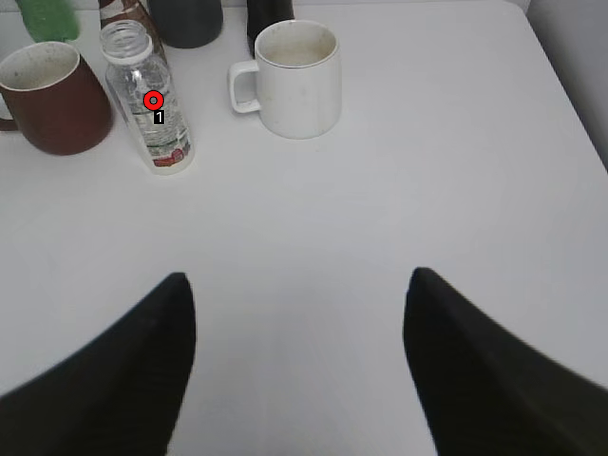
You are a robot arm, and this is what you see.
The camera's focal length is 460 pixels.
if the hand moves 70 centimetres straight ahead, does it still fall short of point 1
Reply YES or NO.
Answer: NO.
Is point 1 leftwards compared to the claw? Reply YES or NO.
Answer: YES.
